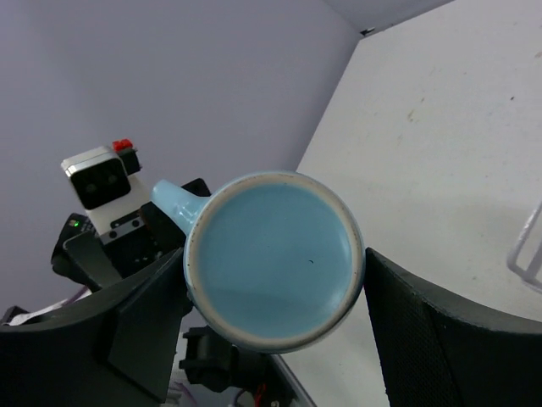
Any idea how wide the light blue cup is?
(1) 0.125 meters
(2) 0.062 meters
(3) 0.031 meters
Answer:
2
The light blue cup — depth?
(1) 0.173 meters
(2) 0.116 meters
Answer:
2
